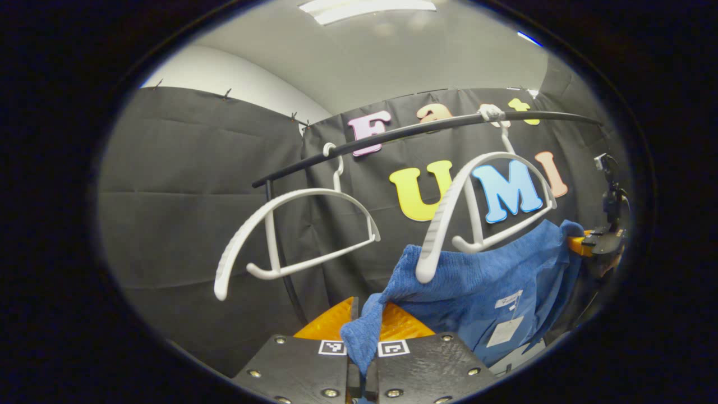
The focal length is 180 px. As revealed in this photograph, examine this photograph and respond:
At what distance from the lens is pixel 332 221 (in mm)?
971

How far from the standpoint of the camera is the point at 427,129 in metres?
0.22

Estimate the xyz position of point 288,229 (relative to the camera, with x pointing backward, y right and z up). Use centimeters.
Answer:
(-89.4, -37.6, -16.0)

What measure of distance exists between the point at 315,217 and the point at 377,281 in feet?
1.77

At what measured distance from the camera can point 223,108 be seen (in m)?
0.67

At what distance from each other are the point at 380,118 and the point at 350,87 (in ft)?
5.73

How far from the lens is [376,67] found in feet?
5.58

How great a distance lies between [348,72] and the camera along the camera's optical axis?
1798mm

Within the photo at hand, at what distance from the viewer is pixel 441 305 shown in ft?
0.41

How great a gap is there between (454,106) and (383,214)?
83.7 centimetres

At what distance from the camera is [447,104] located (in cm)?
82.5

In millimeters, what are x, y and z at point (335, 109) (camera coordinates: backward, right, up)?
(-2611, -402, 1780)

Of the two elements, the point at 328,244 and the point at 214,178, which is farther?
the point at 328,244

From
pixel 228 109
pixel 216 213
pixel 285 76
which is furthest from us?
pixel 285 76

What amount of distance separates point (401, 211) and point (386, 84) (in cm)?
231.4

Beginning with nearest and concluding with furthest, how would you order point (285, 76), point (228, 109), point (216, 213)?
point (216, 213) < point (228, 109) < point (285, 76)

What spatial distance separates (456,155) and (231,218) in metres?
1.10

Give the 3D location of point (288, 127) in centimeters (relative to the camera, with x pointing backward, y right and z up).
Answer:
(-112.5, -51.6, 61.9)

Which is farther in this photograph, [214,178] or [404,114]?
[404,114]

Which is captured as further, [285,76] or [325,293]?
[285,76]

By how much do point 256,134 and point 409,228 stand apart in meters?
1.03

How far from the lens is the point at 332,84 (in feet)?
6.63

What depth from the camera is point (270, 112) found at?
39.60 inches
